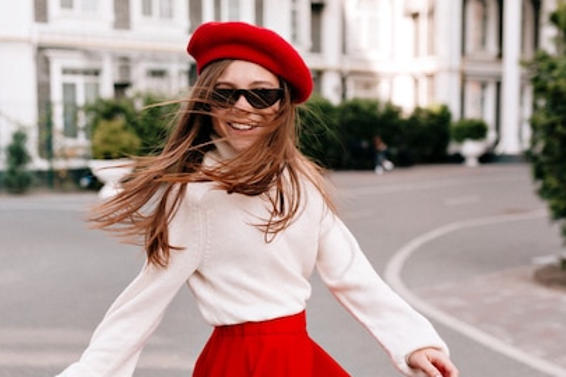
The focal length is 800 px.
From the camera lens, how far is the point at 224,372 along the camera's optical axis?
6.89 ft

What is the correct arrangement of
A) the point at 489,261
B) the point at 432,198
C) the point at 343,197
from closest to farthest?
1. the point at 343,197
2. the point at 489,261
3. the point at 432,198

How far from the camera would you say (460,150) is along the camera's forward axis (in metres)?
31.7

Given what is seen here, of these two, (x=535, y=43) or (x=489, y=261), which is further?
(x=535, y=43)

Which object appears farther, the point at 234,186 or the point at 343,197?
the point at 343,197

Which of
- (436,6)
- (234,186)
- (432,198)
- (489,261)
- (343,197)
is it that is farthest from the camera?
(436,6)

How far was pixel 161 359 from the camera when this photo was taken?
5798 mm

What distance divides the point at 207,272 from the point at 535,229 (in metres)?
12.1

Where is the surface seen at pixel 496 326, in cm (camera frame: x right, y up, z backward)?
(183, -118, -688)

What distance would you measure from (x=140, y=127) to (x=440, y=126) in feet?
46.1

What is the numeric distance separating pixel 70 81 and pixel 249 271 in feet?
72.1

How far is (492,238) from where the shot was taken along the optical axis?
12381 mm

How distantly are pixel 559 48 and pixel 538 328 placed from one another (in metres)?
3.24

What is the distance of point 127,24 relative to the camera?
2397cm

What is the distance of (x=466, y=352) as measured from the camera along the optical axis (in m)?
6.04

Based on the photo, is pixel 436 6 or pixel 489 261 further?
pixel 436 6

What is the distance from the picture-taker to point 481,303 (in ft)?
25.5

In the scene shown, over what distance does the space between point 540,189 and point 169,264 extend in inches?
280

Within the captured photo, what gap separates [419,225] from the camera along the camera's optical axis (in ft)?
45.9

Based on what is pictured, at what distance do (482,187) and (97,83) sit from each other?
1139 centimetres

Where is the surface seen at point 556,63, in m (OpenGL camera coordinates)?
(2.77, 1.26, -8.26)

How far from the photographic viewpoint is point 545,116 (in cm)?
835

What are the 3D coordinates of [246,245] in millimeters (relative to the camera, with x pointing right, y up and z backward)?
(-95, -148, -2095)
